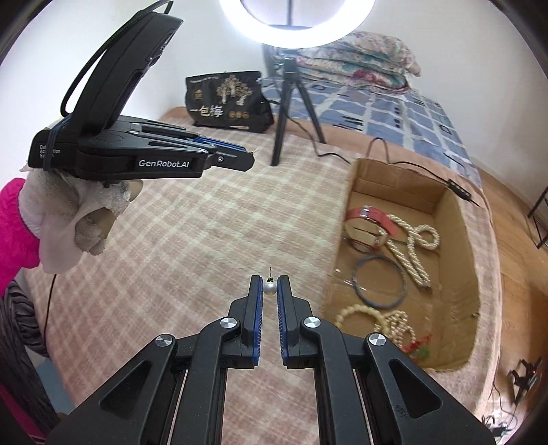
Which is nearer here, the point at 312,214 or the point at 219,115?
the point at 312,214

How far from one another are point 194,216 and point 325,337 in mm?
271

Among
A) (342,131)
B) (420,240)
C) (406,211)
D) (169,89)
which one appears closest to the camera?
(420,240)

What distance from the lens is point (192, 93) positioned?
44.1 centimetres

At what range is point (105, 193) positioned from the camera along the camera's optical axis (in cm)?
10.3

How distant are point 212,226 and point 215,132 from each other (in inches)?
11.82

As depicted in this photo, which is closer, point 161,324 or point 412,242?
point 161,324

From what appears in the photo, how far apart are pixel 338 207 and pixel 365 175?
0.07 m

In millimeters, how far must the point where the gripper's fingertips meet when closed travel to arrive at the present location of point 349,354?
73

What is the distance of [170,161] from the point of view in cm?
10.1

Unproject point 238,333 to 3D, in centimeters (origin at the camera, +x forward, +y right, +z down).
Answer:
(7.6, -1.2, 4.2)

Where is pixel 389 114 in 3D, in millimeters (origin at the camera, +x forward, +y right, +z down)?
(577, 422, -397)

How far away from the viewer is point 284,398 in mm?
150

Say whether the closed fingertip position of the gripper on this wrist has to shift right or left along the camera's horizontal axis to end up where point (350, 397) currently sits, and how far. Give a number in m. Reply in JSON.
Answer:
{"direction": "right", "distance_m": 0.021}

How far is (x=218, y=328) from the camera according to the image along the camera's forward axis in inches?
2.93

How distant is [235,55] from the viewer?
2.289 ft

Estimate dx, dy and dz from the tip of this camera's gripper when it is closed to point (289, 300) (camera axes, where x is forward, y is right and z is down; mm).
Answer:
(-35, 8, -3)

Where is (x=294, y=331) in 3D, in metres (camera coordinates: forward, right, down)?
(0.074, 0.009, 0.040)

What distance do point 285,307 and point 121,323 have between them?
0.24 metres

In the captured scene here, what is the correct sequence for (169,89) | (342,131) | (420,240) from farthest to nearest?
(169,89) > (342,131) > (420,240)

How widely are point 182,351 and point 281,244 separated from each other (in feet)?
0.66

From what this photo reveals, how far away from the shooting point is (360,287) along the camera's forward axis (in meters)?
0.21

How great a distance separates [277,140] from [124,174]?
310 mm

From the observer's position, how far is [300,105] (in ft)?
1.92

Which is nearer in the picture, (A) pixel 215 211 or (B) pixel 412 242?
(B) pixel 412 242

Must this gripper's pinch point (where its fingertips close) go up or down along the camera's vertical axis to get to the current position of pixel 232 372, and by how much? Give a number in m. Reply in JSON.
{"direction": "down", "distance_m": 0.105}

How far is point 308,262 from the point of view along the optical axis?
240 millimetres
